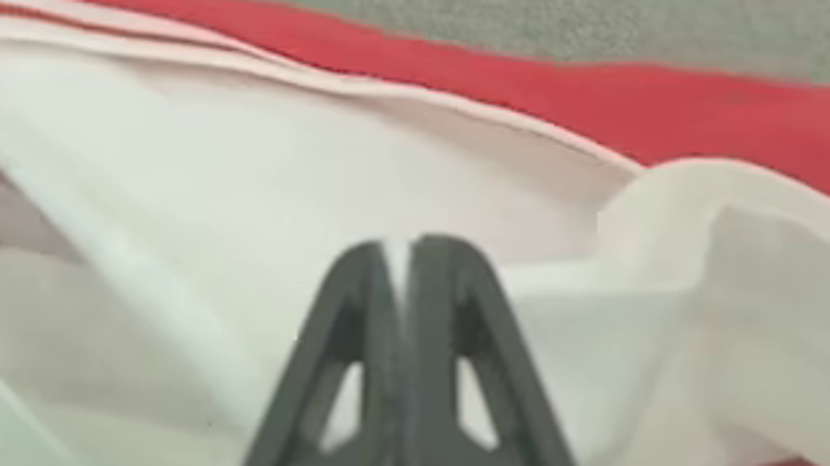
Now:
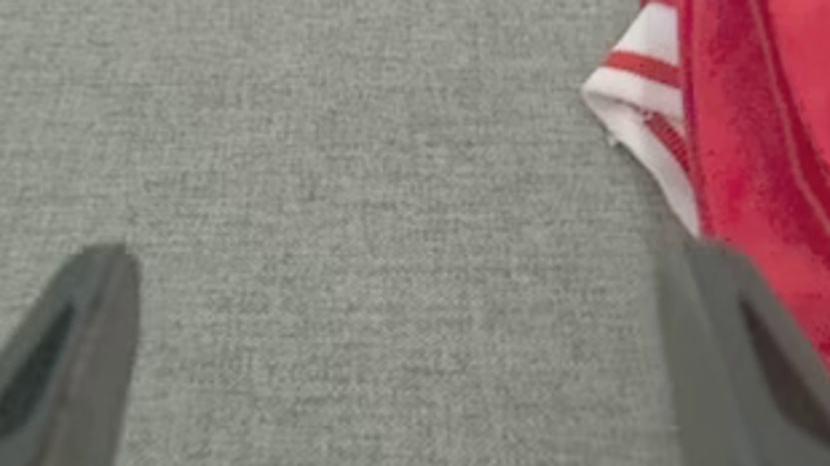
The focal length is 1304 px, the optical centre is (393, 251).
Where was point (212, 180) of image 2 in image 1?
out of view
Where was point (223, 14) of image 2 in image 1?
out of view
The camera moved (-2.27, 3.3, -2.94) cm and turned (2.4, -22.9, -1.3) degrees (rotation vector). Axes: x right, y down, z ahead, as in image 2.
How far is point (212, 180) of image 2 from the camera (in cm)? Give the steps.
In image 1: out of view, so can't triangulate
Depth ≈ 21.4 cm
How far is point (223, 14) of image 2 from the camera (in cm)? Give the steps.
In image 1: out of view, so can't triangulate
Depth ≈ 24.6 cm
